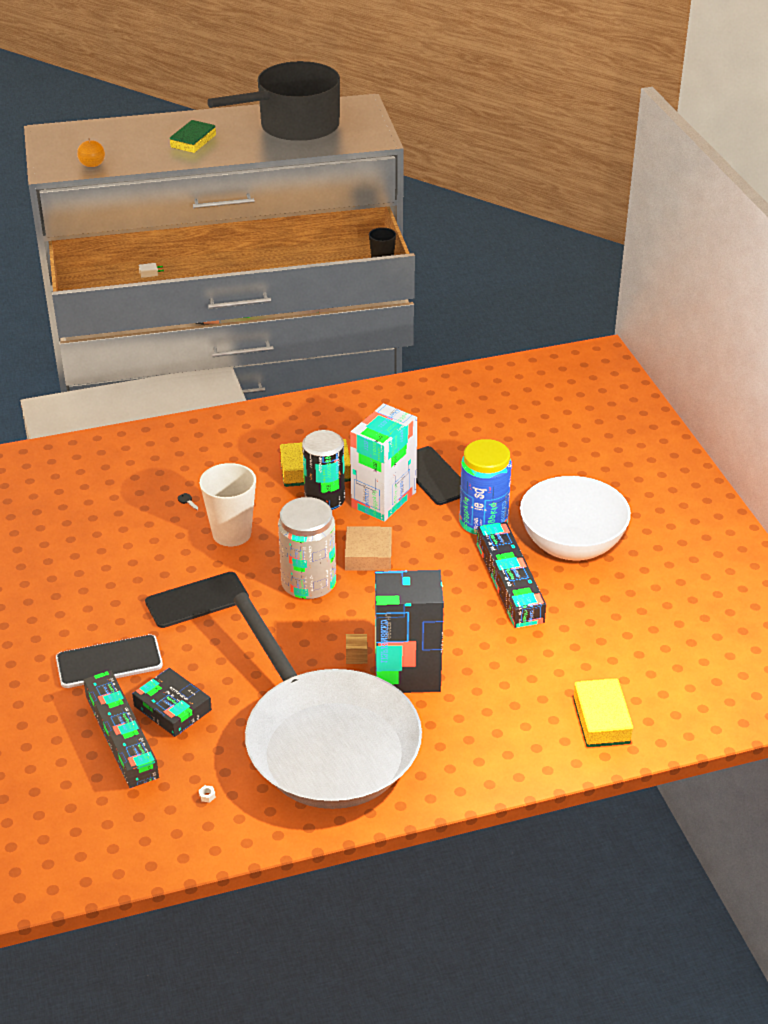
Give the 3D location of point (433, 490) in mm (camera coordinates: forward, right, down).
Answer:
(2665, 81, -35)

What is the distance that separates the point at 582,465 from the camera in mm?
2729

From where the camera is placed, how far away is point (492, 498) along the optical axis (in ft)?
8.312

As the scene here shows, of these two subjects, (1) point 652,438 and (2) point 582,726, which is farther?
(1) point 652,438

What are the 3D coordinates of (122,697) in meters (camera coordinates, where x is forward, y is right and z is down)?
(2.266, -0.365, 0.259)

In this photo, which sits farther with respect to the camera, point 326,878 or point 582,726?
point 326,878

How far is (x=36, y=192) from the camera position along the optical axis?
3790mm

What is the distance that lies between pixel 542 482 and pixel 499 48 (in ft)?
8.441

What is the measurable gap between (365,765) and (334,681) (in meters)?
0.142

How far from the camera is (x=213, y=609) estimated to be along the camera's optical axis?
2.448 meters

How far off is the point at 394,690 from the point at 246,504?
1.401 feet

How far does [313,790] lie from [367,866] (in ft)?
3.289

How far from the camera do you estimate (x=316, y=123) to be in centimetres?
391.5

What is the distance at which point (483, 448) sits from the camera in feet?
8.303

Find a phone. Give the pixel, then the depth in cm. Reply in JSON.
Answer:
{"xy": [194, 599], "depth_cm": 246.4}

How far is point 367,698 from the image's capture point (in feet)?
7.523

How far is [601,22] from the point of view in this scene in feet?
14.950

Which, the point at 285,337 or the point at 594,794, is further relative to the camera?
the point at 285,337
